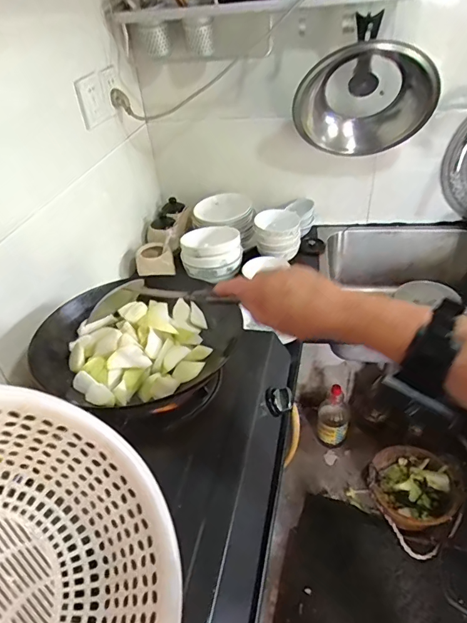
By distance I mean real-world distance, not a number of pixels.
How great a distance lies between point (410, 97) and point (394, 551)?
1.24 meters

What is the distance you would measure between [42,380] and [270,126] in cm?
82.7

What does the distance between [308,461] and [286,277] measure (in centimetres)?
140.0

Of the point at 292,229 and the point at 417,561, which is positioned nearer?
the point at 292,229

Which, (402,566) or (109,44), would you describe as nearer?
(109,44)

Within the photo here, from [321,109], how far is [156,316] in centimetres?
61.1

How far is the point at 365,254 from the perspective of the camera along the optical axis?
142.4cm

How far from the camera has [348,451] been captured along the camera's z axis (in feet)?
5.41

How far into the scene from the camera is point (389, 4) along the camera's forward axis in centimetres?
98.5

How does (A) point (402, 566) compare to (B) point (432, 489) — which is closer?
(A) point (402, 566)

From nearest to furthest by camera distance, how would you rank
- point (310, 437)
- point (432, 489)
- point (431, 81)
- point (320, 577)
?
point (431, 81), point (320, 577), point (432, 489), point (310, 437)

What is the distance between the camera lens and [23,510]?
1.173ft

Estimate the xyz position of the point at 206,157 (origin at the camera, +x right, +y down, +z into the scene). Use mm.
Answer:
(-76, -427, 1263)

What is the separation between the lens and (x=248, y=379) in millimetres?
1011

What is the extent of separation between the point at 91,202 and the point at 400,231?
0.88m

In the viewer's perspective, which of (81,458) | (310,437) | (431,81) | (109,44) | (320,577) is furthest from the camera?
(310,437)

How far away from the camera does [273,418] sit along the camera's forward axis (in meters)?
0.72

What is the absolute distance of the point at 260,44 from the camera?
0.98 metres

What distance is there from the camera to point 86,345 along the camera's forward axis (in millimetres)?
725

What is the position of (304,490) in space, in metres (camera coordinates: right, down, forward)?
(0.261, 0.659, 1.610)

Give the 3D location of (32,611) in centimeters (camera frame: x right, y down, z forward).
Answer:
(-15.1, 22.5, 32.5)

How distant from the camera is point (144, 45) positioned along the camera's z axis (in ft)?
3.47

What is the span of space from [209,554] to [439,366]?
1.266 feet
